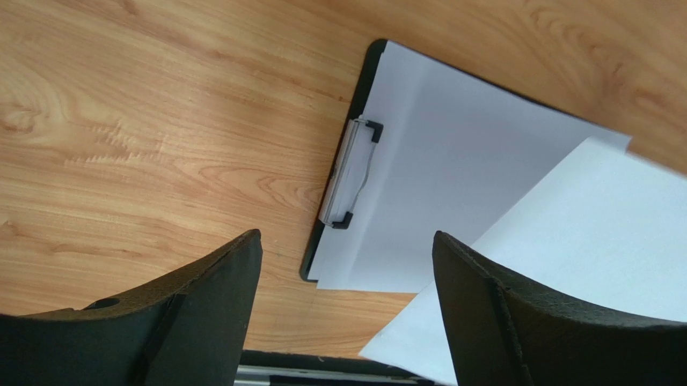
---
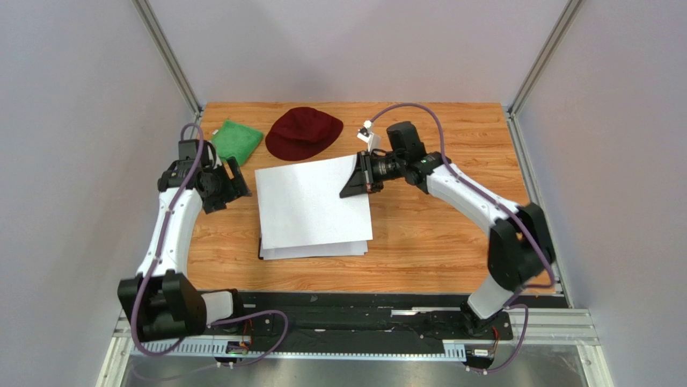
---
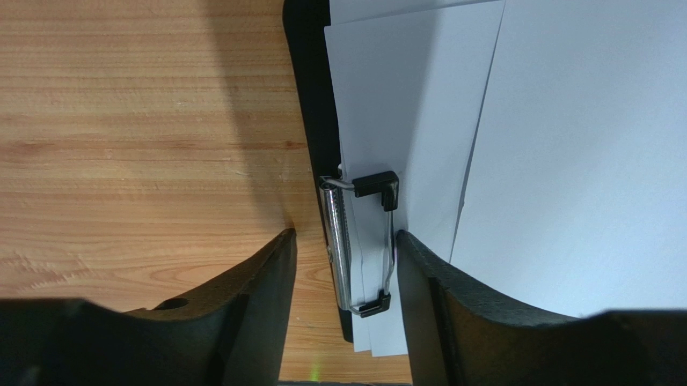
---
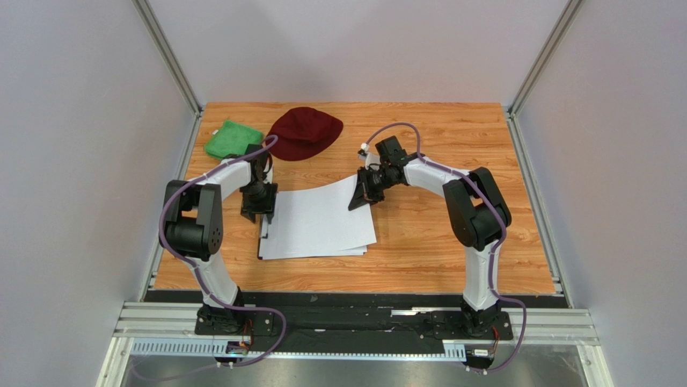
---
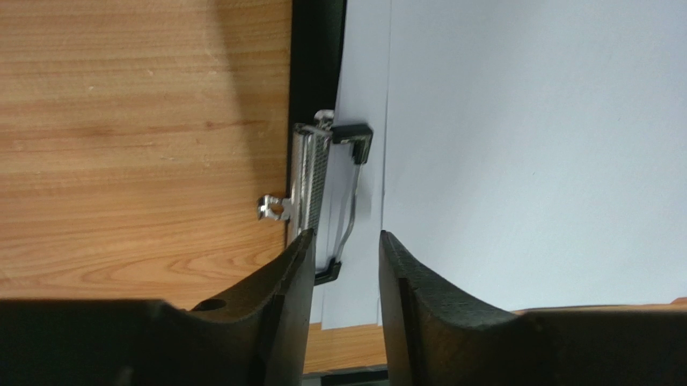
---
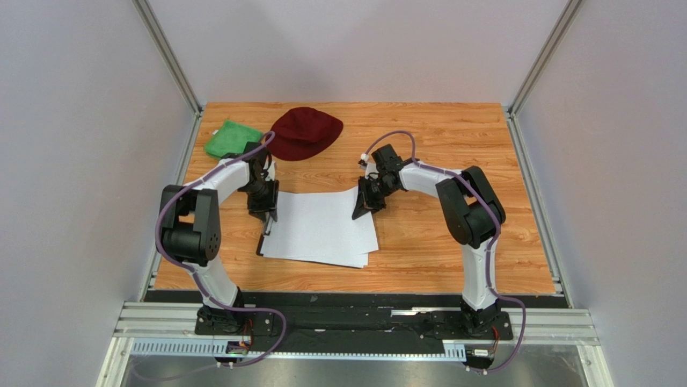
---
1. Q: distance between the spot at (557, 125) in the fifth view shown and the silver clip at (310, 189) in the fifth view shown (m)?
0.108m
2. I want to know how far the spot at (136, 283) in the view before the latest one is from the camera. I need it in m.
0.182m
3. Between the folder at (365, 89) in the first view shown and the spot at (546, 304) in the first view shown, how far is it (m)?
0.225m
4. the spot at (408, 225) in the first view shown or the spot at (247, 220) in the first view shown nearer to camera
the spot at (247, 220) in the first view shown
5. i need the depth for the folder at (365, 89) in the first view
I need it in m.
0.272m
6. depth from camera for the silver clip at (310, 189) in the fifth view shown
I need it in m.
0.145m
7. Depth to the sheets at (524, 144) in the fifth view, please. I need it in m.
0.152m
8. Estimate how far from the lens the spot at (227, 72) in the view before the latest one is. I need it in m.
0.112m
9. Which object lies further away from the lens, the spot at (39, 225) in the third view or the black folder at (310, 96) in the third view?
the spot at (39, 225) in the third view
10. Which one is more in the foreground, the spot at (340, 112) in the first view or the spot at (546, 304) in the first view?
the spot at (546, 304) in the first view
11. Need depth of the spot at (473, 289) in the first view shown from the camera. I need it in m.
0.101m
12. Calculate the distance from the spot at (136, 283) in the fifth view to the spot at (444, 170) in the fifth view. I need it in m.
0.168m
